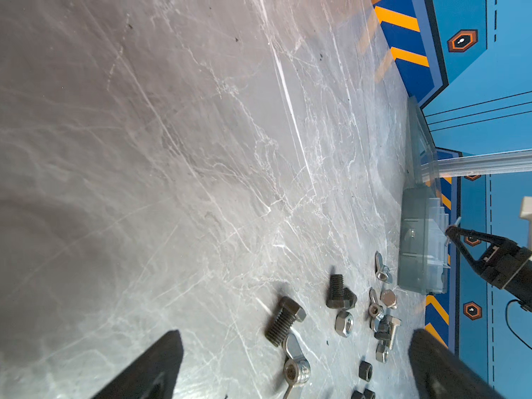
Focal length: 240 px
what sideways move puts the gripper in line with the silver nut located at (344, 319) in inches?
Answer:
Right: 2 inches.
Tell me whether the jaws would still fall short of the silver nut located at (344, 319) once pushed 10 inches along their axis.
Answer:
No.
